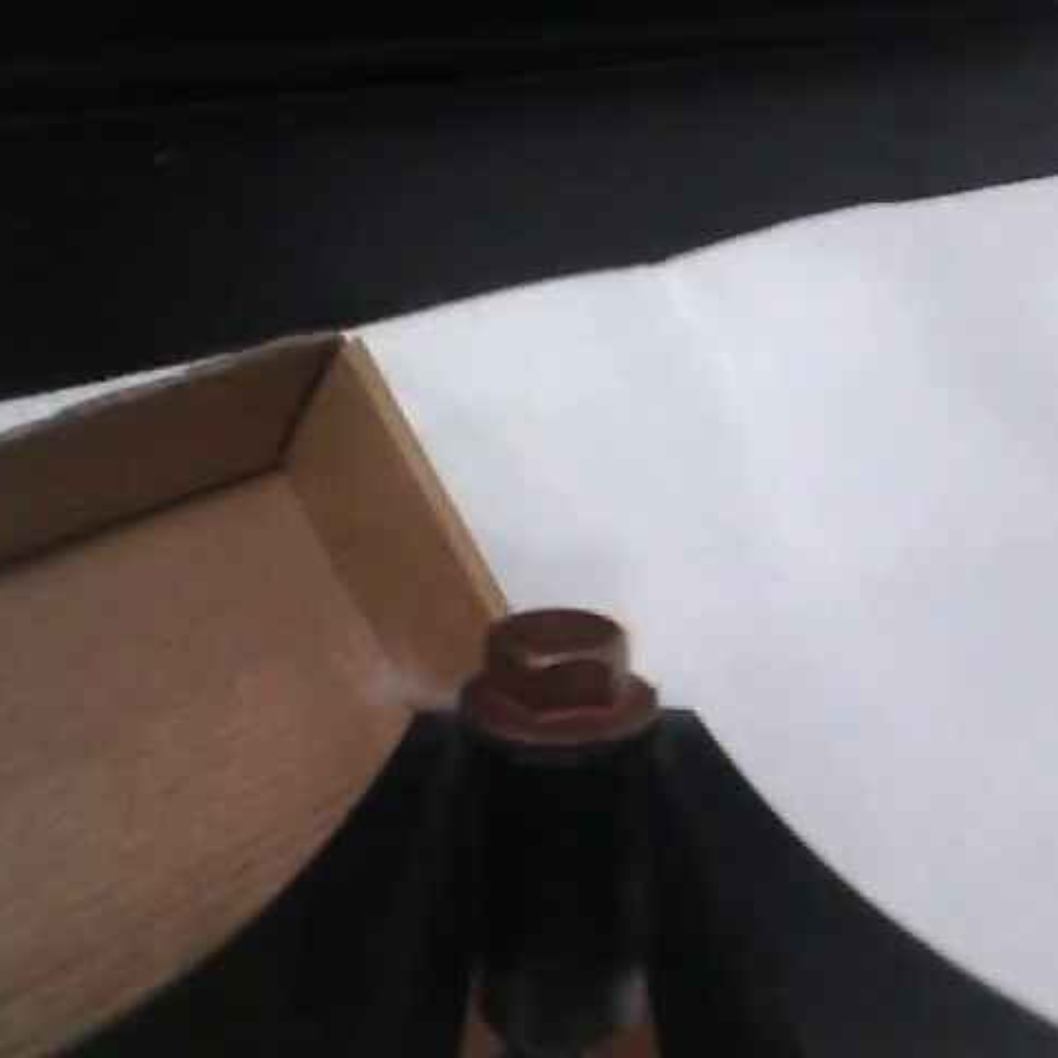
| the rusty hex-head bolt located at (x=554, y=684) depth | 102 mm. |
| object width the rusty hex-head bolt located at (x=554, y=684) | 15 mm. |
